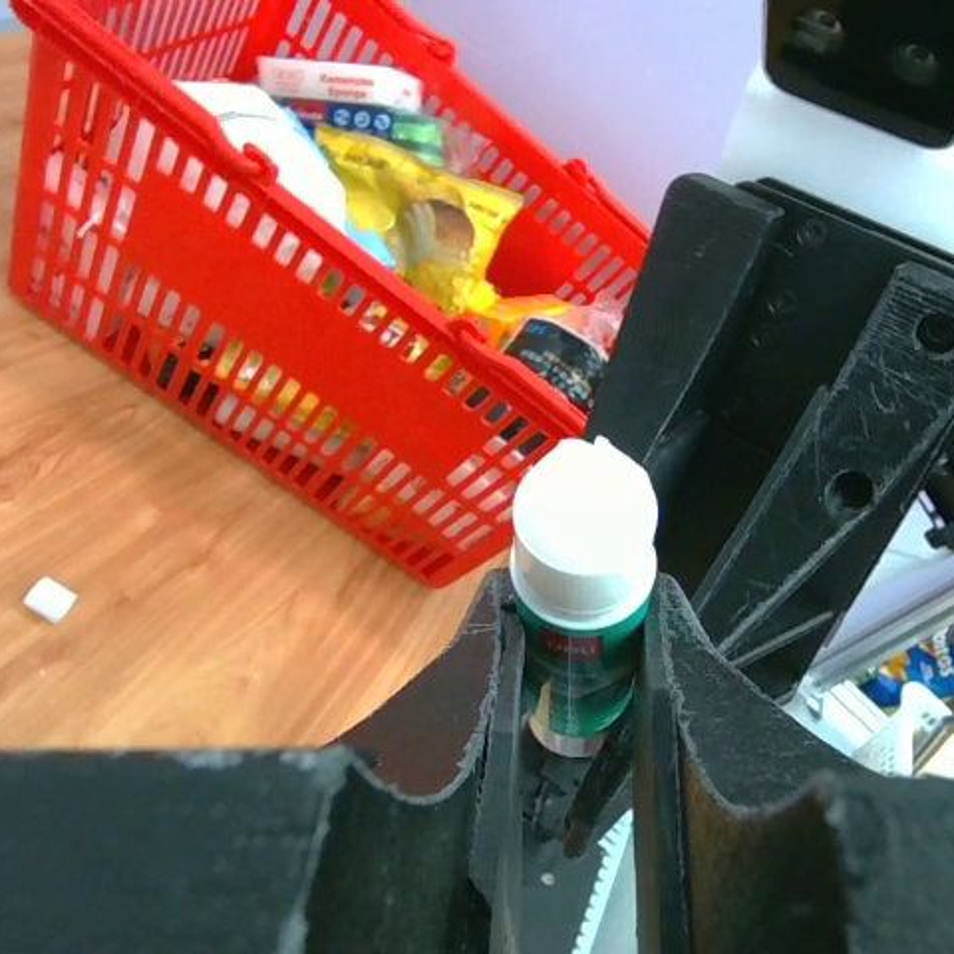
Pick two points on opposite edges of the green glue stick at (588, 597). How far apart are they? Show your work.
Physical size: about 1.7 cm
Endpoints: (517, 597), (648, 597)
Apparent size = 648 - 517 = 131 px
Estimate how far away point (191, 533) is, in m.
0.59
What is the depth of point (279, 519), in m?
0.64
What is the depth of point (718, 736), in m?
0.08
